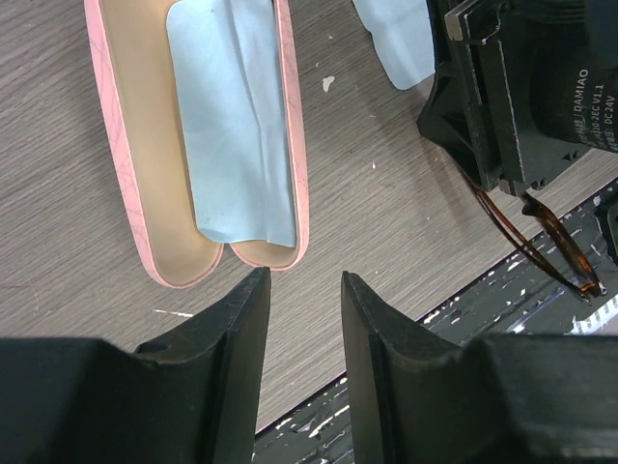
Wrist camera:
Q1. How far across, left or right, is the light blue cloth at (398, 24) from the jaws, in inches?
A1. right: 2.3

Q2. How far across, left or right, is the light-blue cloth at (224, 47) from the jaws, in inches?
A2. left: 1.7

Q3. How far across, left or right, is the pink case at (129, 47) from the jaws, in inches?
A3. left: 3.6

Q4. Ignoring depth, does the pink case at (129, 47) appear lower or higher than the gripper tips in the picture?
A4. higher

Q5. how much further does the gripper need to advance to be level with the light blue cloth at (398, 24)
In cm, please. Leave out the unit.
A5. 17.8

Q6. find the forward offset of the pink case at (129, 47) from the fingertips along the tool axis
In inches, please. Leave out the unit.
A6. 4.5

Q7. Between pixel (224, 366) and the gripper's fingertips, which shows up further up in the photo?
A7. the gripper's fingertips

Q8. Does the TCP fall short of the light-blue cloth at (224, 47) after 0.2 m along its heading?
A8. nope

